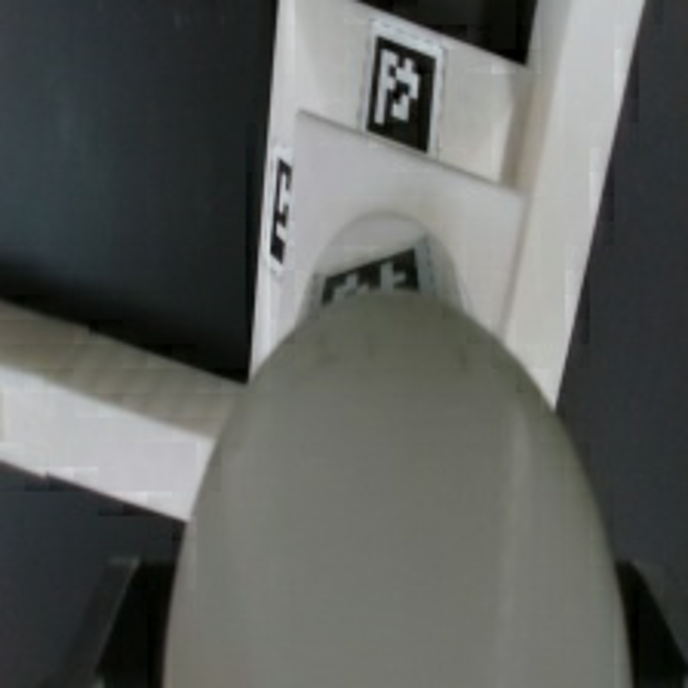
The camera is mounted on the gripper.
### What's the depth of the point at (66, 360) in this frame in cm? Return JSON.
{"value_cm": 17.4}

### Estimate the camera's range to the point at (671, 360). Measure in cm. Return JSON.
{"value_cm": 19.2}

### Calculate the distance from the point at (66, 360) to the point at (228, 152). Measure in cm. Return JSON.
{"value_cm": 7.2}

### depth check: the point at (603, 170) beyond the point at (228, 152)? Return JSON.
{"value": false}

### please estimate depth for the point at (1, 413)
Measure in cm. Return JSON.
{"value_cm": 16.6}

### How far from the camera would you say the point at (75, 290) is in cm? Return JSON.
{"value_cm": 19.0}

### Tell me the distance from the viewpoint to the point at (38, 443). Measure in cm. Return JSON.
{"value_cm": 16.8}

